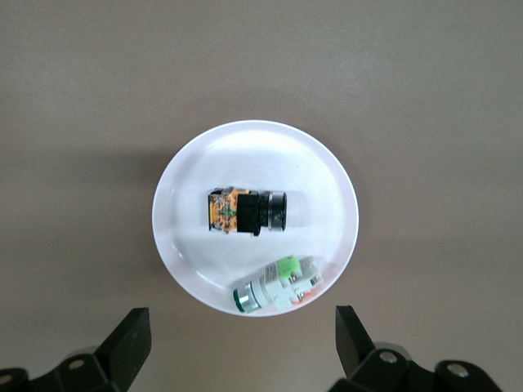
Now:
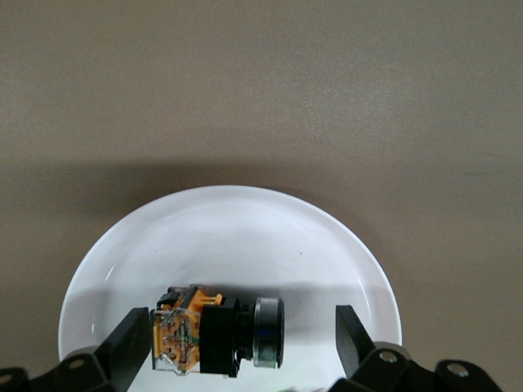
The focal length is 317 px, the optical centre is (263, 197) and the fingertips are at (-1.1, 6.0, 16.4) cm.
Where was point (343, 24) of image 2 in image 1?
[325, 19]
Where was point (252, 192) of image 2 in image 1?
[267, 124]
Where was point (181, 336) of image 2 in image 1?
[226, 211]
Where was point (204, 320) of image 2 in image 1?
[239, 200]
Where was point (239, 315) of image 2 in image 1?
[260, 200]
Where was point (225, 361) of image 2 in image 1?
[251, 225]
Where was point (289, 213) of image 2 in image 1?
[290, 139]
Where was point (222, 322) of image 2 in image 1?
[250, 202]
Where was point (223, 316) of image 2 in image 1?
[250, 199]
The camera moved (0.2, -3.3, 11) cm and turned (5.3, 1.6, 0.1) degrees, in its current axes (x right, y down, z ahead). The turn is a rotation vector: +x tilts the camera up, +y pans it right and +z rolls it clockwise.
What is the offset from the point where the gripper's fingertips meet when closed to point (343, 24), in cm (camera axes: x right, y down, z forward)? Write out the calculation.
In image 1: (325, 19)
Lens distortion: small
Corrected for the turn = (325, 19) rotated by (-5.3, -1.6, -0.1) degrees = (313, 56)
Shift in y = 56 - 24 = 32 px
Pixels from centre = 56 - 197 = -141 px
Depth = (focal length * move down - pixels from centre * move ahead) / shift = (317 * (-3.3) - (-141) * 11) / 32 = (-1046.1 - (-1551)) / 32 = 504.9 / 32 = 15.8 cm
Right of the camera = (x - centre x) * depth / focal length = (343 - 263) * 15.8 / 317 = 4.0 cm
Down from the camera = (y - centre y) * depth / focal length = (24 - 197) * 15.8 / 317 = -8.6 cm
From the fingertips = (right, down, depth) - fingertips = (4.0, -8.6, 15.8) - (-1.1, 6.0, 16.4) = (5.1, -14.6, -0.6) cm
Would the fingertips close on that exact spot? no
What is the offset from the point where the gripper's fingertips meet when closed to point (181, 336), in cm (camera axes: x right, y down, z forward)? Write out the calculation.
In image 1: (226, 211)
Lens distortion: small
Corrected for the turn = (226, 211) rotated by (-5.3, -1.6, -0.1) degrees = (217, 241)
Shift in y = 241 - 336 = -95 px
Pixels from centre = 241 - 197 = 44 px
Depth = (focal length * move down - pixels from centre * move ahead) / shift = (317 * (-3.3) - 44 * 11) / (-95) = (-1046.1 - 484) / (-95) = -1530.1 / (-95) = 16.1 cm
Right of the camera = (x - centre x) * depth / focal length = (181 - 263) * 16.1 / 317 = -4.2 cm
Down from the camera = (y - centre y) * depth / focal length = (336 - 197) * 16.1 / 317 = 7.1 cm
From the fingertips = (right, down, depth) - fingertips = (-4.2, 7.1, 16.1) - (-1.1, 6.0, 16.4) = (-3.1, 1.1, -0.3) cm
Would the fingertips close on that exact spot? maybe
